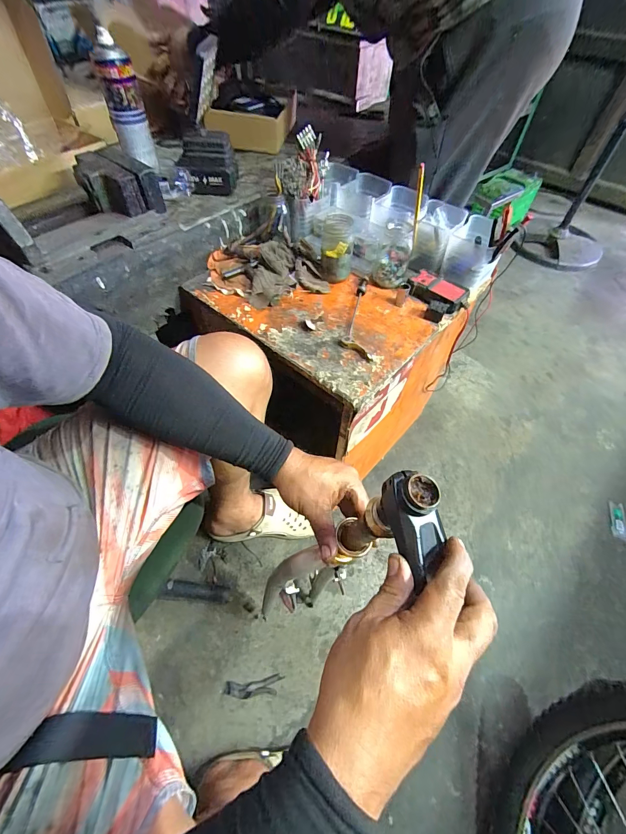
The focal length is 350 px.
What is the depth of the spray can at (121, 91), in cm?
65.7
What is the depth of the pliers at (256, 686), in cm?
69.6
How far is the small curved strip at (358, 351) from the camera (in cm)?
58.9
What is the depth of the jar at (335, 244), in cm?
66.8
